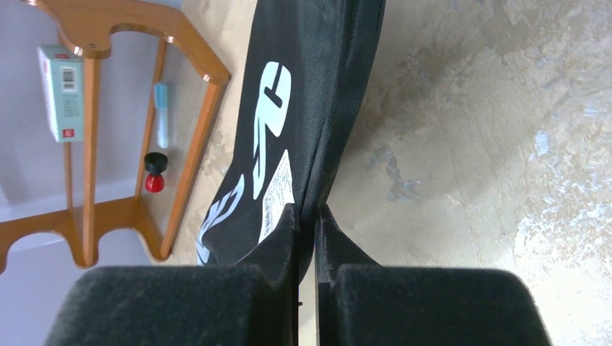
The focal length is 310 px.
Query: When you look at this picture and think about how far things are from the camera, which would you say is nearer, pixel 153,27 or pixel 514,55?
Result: pixel 514,55
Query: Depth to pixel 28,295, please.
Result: 724 mm
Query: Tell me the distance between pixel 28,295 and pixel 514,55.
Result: 1015 mm
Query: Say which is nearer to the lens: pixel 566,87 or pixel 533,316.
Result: pixel 533,316
